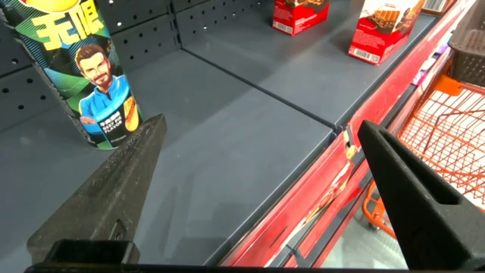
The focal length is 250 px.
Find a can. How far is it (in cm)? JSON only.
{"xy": [57, 26], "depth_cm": 19.1}
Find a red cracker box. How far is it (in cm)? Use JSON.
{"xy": [388, 19], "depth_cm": 34.7}
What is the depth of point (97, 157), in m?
0.279
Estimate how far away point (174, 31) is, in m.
0.431
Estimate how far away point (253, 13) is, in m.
0.511
